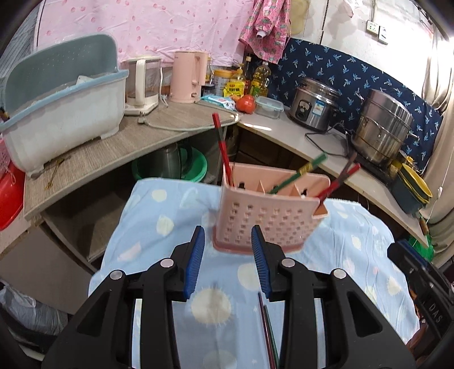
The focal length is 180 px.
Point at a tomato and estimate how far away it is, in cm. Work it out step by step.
Position in the image: (245, 104)
Endpoints: (235, 104), (255, 104)
Span in pixels = 255 − 235 = 20 px
Actual span ≈ 9.4 cm
Distance from the camera = focal length × actual span / span in pixels = 180 × 9.4 / 20 = 84.6 cm
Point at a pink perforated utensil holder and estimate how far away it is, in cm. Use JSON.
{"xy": [269, 221], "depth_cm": 24.7}
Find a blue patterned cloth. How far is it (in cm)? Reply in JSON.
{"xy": [159, 216], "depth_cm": 31.4}
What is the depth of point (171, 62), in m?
0.65
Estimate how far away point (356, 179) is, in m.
0.54
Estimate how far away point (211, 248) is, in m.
0.30
